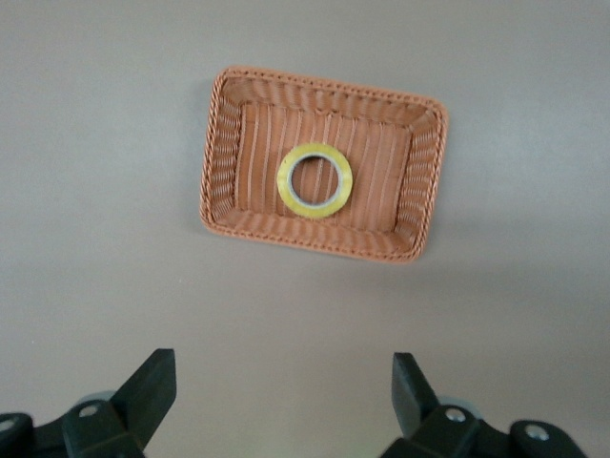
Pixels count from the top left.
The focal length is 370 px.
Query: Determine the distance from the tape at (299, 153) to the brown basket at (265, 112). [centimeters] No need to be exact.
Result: 10cm
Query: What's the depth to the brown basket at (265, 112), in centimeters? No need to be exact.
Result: 59cm
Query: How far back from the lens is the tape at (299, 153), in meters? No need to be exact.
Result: 0.56m
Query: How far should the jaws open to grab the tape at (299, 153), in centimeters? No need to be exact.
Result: 11cm
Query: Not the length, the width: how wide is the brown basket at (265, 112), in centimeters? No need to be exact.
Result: 34cm
